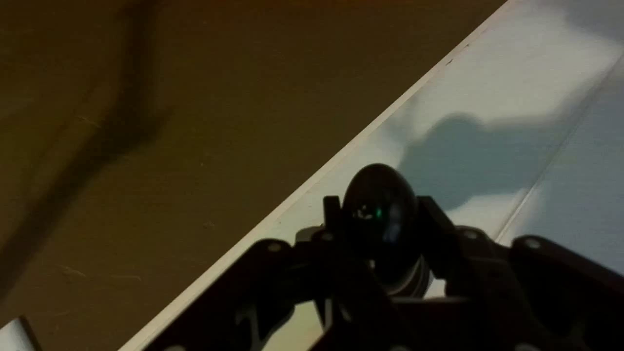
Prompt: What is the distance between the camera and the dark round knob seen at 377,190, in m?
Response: That's 0.149 meters.

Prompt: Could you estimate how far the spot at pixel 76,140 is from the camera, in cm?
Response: 45.7 centimeters, roughly.

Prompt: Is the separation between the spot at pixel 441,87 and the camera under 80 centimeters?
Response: Yes

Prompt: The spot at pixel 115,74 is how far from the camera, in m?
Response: Approximately 0.534 meters.

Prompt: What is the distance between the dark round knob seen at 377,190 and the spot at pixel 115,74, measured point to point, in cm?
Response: It comes to 52.7 centimeters.

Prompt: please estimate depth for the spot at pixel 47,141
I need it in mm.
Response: I'd say 463 millimeters.

